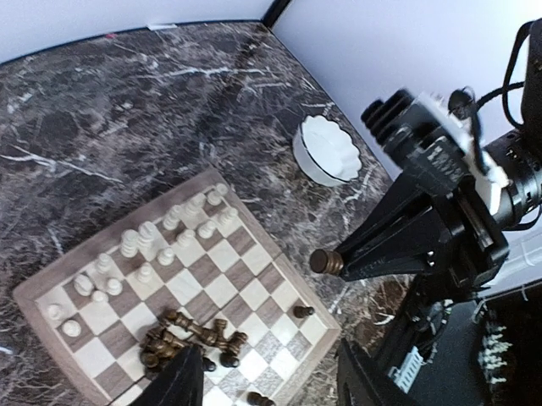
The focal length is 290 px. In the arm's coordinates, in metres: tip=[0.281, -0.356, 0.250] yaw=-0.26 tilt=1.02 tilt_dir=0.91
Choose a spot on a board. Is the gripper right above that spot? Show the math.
Board: at (284, 254)
Spot straight below the gripper: (163, 345)
Error right in the picture ≈ 0.153 m
Error up in the picture ≈ 0.121 m
Picture right, in the arm's axes = (cos(yaw), sin(yaw)) = (cos(-0.26), sin(-0.26)) = (0.966, -0.257)
Picture up, in the arm's axes = (-sin(yaw), cos(yaw)) = (0.257, 0.966)
Move = error right × picture right + error up × picture up = 0.153 × (0.966, -0.257) + 0.121 × (0.257, 0.966) = (0.179, 0.078) m
Target = tip + move = (0.281, -0.356) + (0.179, 0.078) = (0.460, -0.278) m
Length of the move = √(0.179² + 0.078²) = 0.195 m
Lined up (within 0.02 m)? 0.195 ≥ 0.02, so no
